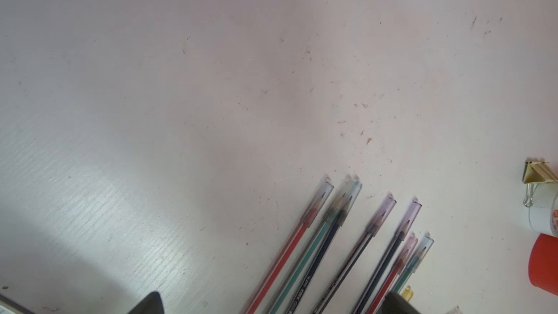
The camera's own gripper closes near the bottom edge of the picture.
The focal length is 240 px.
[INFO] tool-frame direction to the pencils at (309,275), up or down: down
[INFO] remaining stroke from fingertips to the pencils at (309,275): 0.12 metres
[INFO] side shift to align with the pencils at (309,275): right by 0.04 metres
